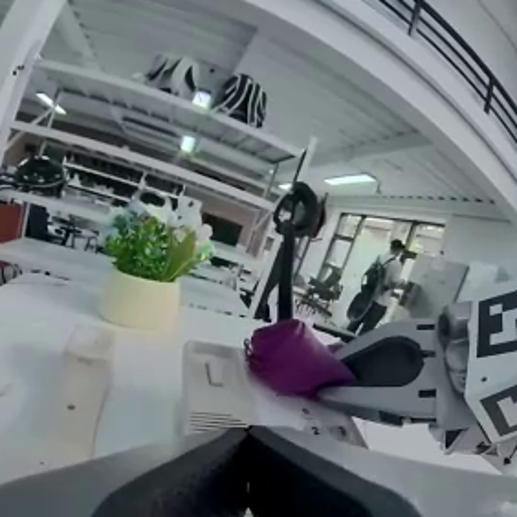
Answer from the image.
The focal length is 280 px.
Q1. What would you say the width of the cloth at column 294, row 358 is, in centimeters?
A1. About 7.7 centimeters

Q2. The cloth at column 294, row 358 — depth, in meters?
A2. About 0.229 meters

